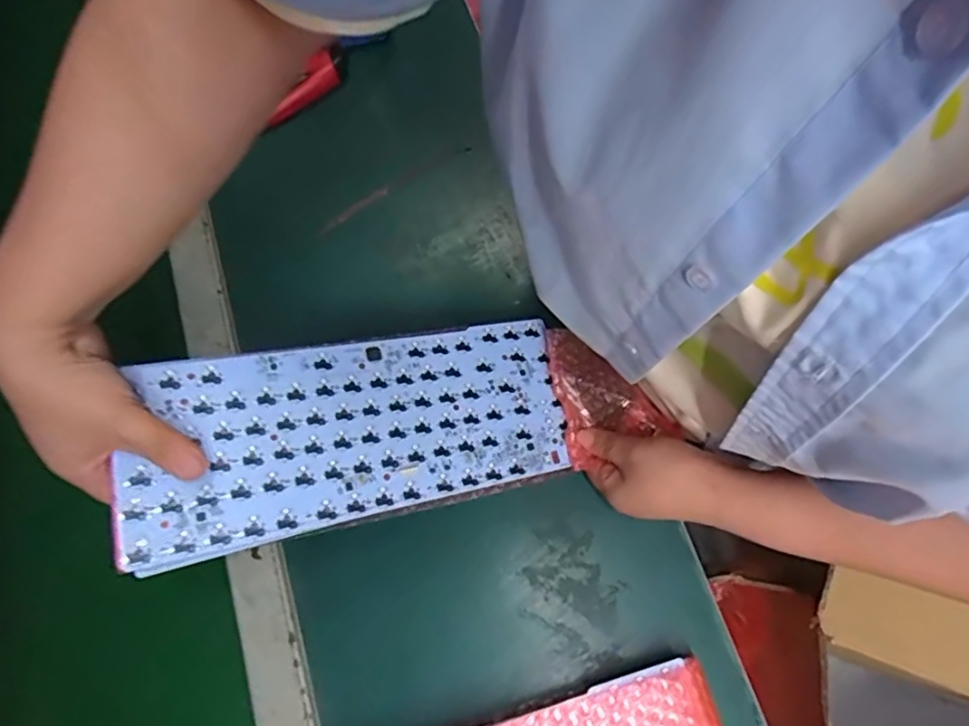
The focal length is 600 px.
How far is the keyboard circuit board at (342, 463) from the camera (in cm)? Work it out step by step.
Opposite edges: (112, 475), (564, 422)
Physical span ~ 31.4 cm
Span in the image = sqrt((564 - 112)**2 + (475 - 422)**2) = 455 px
Distance = focal length * physical span / span in the image = 600 * 31.4 / 455 = 41.4 cm
